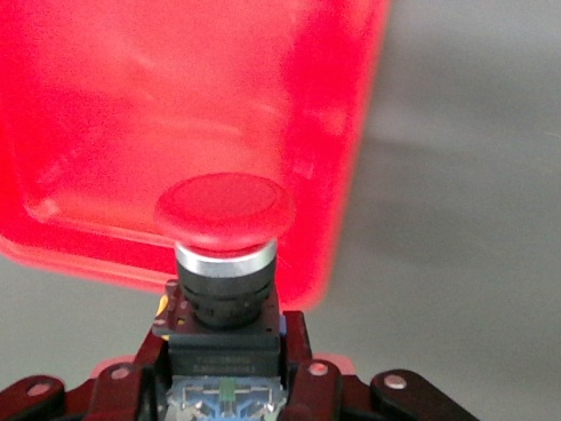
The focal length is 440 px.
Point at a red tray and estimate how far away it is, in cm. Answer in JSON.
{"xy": [114, 54], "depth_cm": 26.8}
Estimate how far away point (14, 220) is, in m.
0.34
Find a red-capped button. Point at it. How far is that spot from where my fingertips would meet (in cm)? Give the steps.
Where the fingertips would meet: at (231, 355), depth ≈ 16.4 cm
Red-capped button: at (214, 212), depth ≈ 12.8 cm
Ahead = object depth - fingertip depth = 12.8 - 16.4 = -3.6 cm
Right of the fingertips ≈ -0.3 cm
Down from the fingertips ≈ -5.5 cm
Distance = √(ahead² + right² + down²) = √((-3.6)² + (-0.3)² + (-5.5)²) = 6.6 cm
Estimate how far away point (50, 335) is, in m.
0.43
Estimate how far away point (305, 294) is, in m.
0.32
